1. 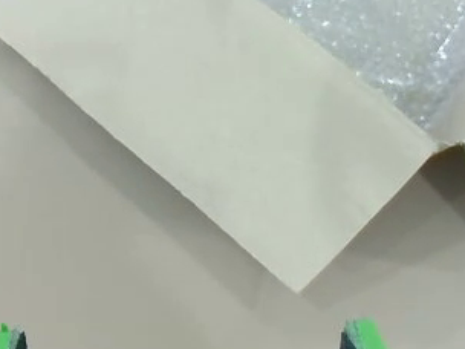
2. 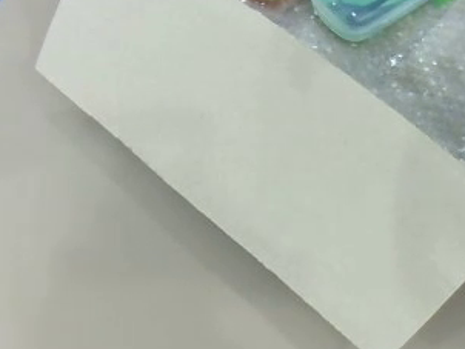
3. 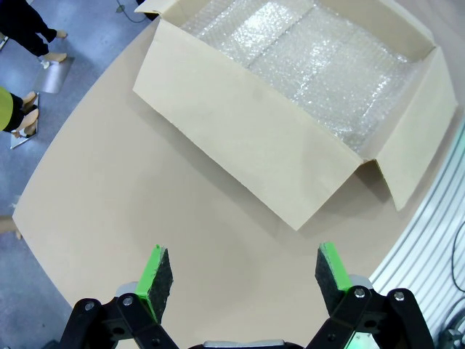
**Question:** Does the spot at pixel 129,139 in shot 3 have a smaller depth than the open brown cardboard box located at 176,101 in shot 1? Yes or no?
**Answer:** no

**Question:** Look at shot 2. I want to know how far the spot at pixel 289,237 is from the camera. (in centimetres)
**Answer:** approximately 34.6 centimeters

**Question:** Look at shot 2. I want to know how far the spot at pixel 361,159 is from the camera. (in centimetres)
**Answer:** approximately 31.5 centimeters

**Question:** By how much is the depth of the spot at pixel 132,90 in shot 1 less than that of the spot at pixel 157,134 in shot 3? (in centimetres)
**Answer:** 7.0 centimeters

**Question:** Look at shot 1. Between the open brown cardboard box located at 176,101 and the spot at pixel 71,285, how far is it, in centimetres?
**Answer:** approximately 15.6 centimeters

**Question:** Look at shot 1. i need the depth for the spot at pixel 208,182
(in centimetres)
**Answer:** approximately 35.4 centimeters

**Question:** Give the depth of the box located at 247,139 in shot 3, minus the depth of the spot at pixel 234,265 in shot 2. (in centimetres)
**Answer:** -5.6 centimeters

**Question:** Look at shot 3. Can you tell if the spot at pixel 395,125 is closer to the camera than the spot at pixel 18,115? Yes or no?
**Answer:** yes

